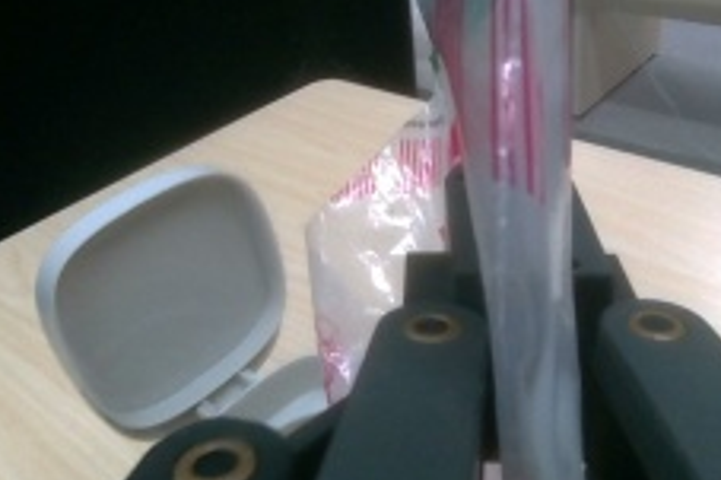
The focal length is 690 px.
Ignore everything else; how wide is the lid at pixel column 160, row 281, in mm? around 74 millimeters
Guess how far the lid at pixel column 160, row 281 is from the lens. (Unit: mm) around 211 millimeters
